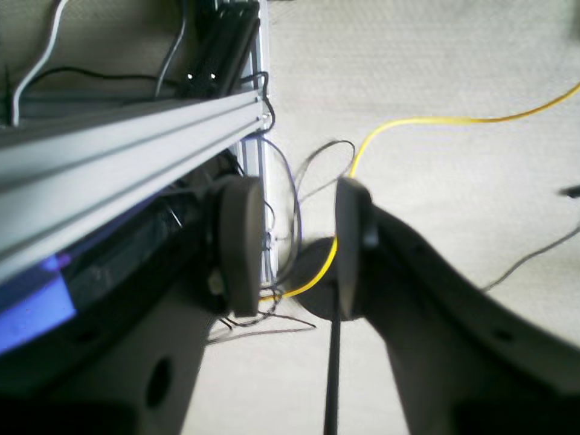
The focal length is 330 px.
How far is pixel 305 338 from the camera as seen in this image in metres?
0.873

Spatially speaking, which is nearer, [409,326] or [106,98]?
[409,326]

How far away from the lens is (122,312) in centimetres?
6.5

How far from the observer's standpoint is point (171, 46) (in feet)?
2.012

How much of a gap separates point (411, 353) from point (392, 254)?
2.3 cm

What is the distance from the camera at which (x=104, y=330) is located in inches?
2.33

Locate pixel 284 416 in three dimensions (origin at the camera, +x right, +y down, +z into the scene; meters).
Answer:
(-0.015, 0.617, 1.023)

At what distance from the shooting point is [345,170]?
2.180 ft

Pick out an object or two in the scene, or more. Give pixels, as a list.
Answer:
- yellow cable (454, 119)

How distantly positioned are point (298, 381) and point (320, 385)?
6.5cm

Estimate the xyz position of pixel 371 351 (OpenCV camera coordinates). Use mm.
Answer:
(214, 351, 858)

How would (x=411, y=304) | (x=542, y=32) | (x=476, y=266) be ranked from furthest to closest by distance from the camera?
(x=476, y=266) → (x=542, y=32) → (x=411, y=304)

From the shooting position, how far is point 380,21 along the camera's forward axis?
545 mm

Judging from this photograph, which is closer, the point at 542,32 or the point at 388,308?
the point at 388,308

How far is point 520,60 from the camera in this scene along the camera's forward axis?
0.536m

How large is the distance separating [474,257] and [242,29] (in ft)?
2.057

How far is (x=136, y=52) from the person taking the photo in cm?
63.0

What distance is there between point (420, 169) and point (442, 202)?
0.086 meters
